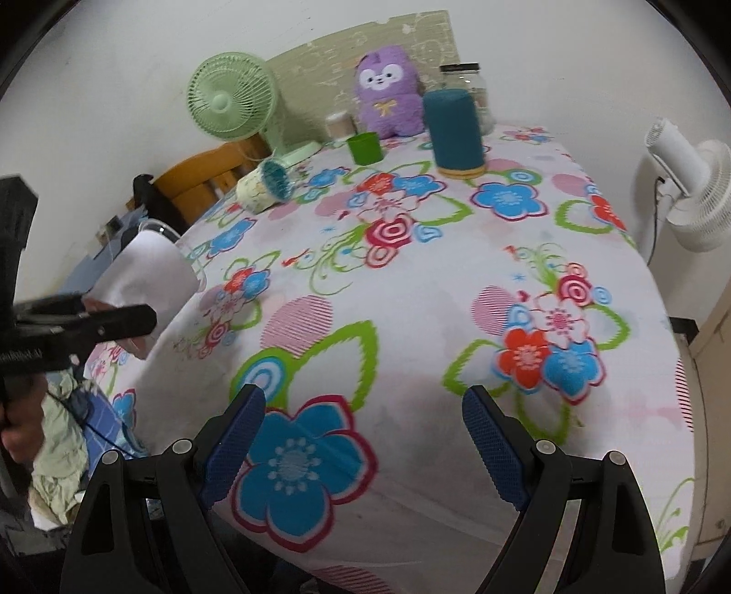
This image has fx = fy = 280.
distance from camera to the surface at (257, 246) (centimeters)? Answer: Close to 31.5 centimetres.
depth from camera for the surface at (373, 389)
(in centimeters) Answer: Close to 15.3 centimetres.
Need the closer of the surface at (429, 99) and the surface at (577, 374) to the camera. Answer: The surface at (577, 374) is in front.
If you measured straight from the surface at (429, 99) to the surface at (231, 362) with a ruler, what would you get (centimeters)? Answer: Approximately 33.0 centimetres.
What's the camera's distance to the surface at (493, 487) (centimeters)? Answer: About 9.9 centimetres from the camera.
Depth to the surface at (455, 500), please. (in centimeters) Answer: Roughly 10.1 centimetres.
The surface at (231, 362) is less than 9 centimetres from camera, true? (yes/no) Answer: No
